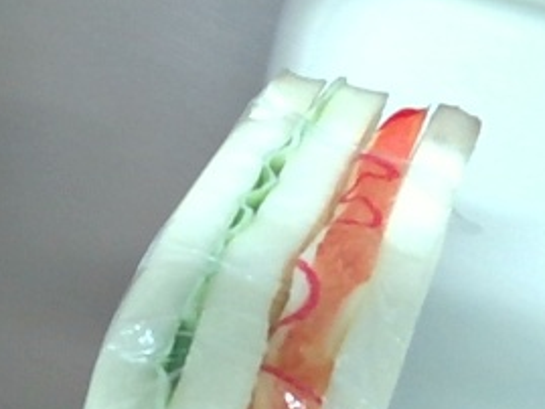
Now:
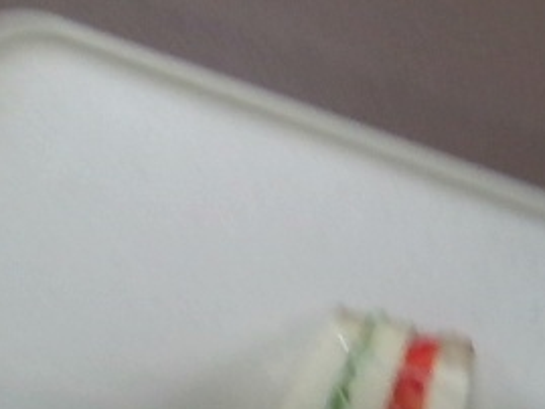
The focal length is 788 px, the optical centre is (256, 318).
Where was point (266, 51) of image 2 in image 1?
out of view
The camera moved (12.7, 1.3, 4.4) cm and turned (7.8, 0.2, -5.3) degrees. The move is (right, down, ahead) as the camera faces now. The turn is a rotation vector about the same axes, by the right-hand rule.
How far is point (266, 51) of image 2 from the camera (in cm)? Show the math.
In image 1: out of view, so can't triangulate
Depth: about 25.3 cm
